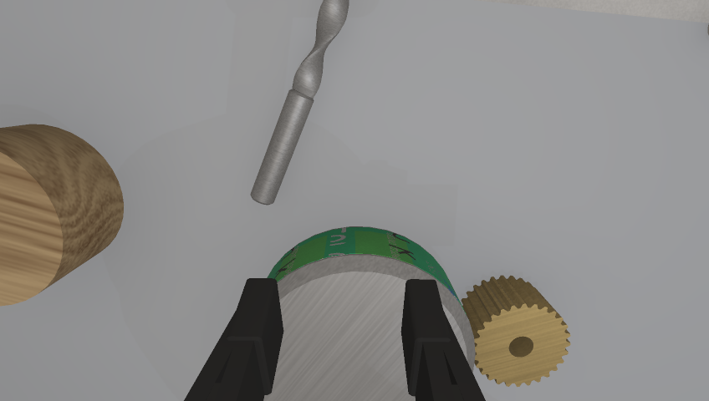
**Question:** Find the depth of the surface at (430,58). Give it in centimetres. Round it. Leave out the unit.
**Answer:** 14

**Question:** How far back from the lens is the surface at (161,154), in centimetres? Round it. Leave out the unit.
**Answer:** 15

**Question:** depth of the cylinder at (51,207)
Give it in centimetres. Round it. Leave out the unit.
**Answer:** 12

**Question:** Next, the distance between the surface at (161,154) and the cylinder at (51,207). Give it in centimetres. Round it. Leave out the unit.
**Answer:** 4

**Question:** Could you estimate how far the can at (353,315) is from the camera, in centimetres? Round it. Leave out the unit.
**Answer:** 13

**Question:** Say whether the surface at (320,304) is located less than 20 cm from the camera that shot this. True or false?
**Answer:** true

